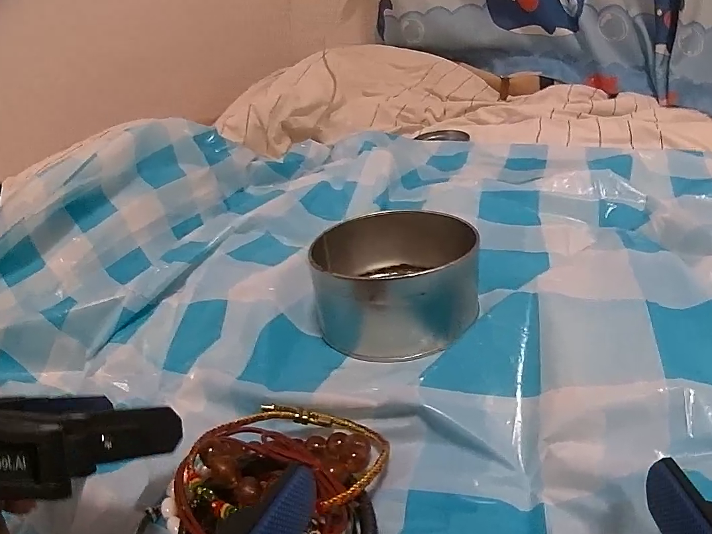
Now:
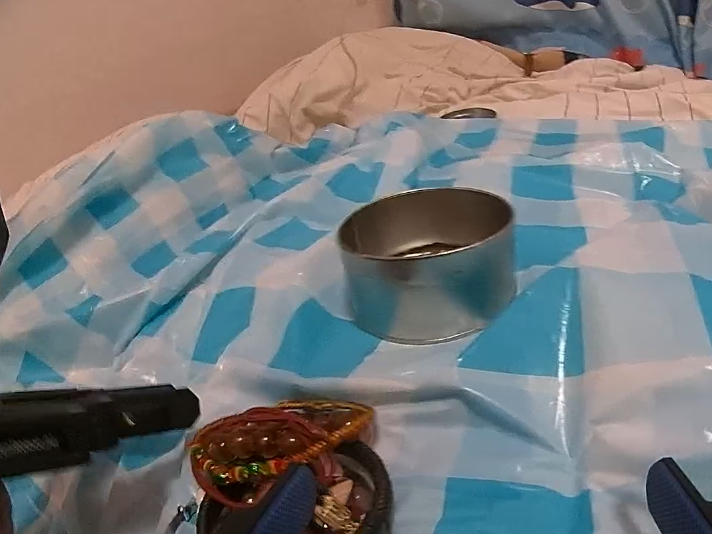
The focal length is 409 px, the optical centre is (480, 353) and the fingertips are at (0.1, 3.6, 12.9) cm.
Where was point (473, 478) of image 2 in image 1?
[432, 491]
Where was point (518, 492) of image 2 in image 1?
[475, 505]
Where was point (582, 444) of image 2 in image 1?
[537, 461]
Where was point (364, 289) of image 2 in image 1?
[332, 307]
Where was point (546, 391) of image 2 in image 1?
[503, 410]
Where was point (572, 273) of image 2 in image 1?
[532, 298]
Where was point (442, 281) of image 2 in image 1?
[407, 302]
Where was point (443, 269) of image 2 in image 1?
[408, 291]
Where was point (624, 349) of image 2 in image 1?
[579, 372]
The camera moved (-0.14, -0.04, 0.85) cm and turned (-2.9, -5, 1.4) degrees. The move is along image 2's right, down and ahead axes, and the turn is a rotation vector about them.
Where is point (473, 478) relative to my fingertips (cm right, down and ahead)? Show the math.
Same point in image 1: (432, 491)
Lens distortion: too large to triangulate
Estimated depth ~ 14.9 cm
Right of the camera ~ -0.3 cm
Down from the camera ~ 4.7 cm
Offset = (right, down, depth) - fingertips = (-0.3, 4.7, 14.9) - (0.1, 3.6, 12.9) = (-0.4, 1.1, 2.0) cm
Between the fingers? no
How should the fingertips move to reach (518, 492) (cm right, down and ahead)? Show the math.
Same point in image 1: (475, 505)
Lens distortion: too large to triangulate
Estimated depth ~ 14.2 cm
Right of the camera ~ 1.4 cm
Down from the camera ~ 5.1 cm
Offset = (right, down, depth) - fingertips = (1.4, 5.1, 14.2) - (0.1, 3.6, 12.9) = (1.3, 1.5, 1.3) cm
Between the fingers? maybe
